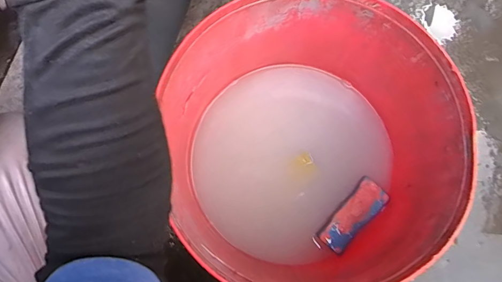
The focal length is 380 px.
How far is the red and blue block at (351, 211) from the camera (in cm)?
49.0
